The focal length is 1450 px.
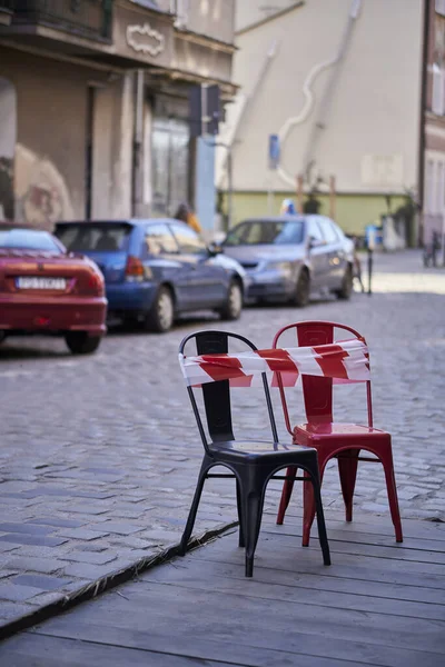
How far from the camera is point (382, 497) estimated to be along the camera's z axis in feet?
24.5

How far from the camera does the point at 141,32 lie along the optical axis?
87.1ft

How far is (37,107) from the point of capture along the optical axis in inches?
985

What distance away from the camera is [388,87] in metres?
54.3

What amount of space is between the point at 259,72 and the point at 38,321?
42744 millimetres

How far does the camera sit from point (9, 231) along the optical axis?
616 inches

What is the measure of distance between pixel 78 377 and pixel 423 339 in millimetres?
6126

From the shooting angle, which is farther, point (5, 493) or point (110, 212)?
point (110, 212)

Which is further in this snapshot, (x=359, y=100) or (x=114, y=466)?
(x=359, y=100)

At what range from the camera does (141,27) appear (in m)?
26.5

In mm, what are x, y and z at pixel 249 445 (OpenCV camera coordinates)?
(114, 468, 6082)

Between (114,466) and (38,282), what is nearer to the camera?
(114,466)

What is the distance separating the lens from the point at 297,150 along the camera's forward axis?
184 feet

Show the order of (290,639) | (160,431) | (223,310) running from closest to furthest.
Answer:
(290,639), (160,431), (223,310)

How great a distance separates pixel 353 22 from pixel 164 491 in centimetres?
4886

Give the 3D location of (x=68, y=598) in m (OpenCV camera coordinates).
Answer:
(-0.54, 0.93, 5.11)

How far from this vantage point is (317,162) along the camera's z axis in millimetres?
55656

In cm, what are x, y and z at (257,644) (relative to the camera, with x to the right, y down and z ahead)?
(11, 101, 473)

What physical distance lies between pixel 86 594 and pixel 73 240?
1400cm

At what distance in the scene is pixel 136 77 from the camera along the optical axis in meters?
29.0

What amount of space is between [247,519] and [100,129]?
22.8 metres

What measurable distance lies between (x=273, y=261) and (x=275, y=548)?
18442 millimetres

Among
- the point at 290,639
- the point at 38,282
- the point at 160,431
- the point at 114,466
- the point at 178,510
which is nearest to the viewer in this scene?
the point at 290,639
